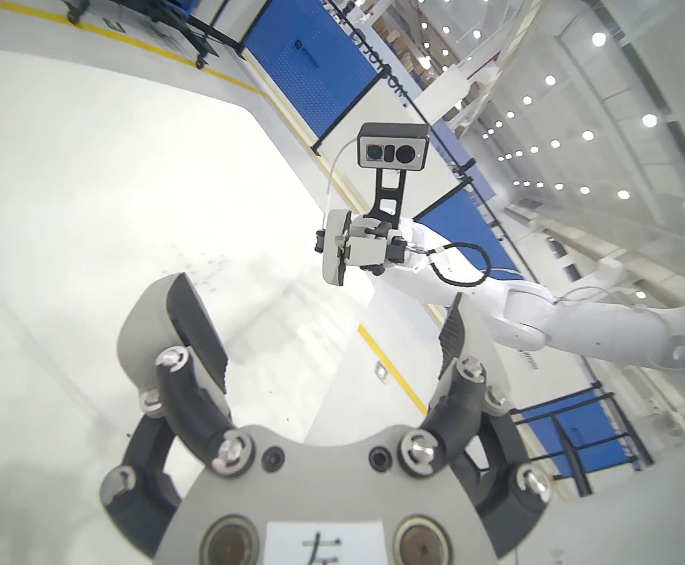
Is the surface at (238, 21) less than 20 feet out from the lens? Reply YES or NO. YES
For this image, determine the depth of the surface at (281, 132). approx. 8.8 feet
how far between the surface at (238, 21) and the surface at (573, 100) approx. 16.9 feet
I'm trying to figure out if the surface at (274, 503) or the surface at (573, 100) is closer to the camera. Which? the surface at (274, 503)
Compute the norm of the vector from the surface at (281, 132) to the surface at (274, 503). approx. 10.3 feet
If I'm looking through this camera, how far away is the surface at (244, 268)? approx. 1.2 feet
